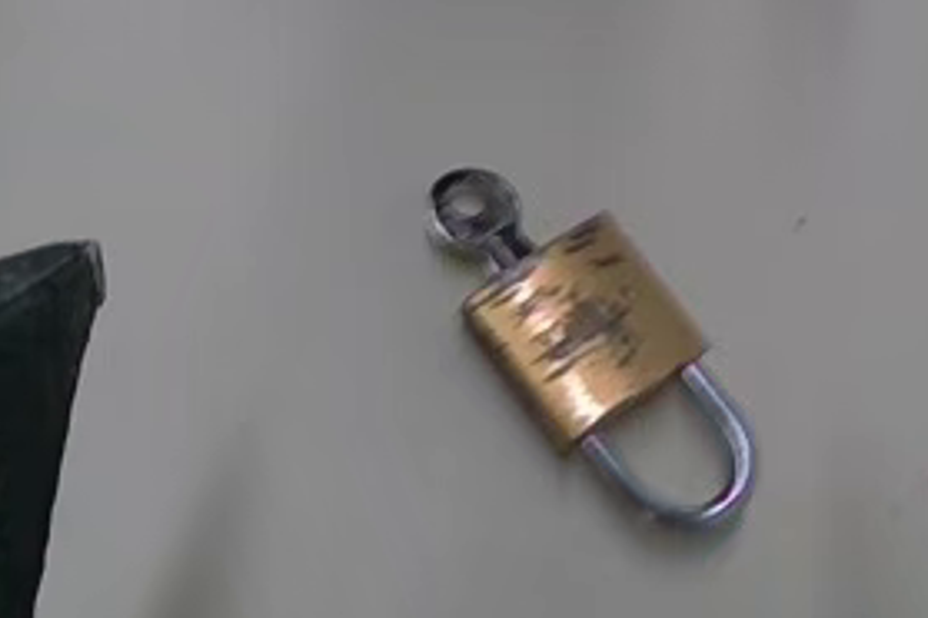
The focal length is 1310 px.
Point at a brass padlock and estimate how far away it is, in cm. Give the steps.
Position in the image: (580, 323)
Edges: (468, 171), (725, 522)
Apparent size = sqrt((725 - 468)^2 + (522 - 171)^2) = 435 px
Physical size ≈ 5.7 cm
Depth = focal length * physical size / apparent size = 1310 * 5.7 / 435 = 17.2 cm
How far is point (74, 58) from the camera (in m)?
0.187
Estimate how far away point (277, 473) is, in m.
0.164
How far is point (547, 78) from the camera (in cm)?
19.0
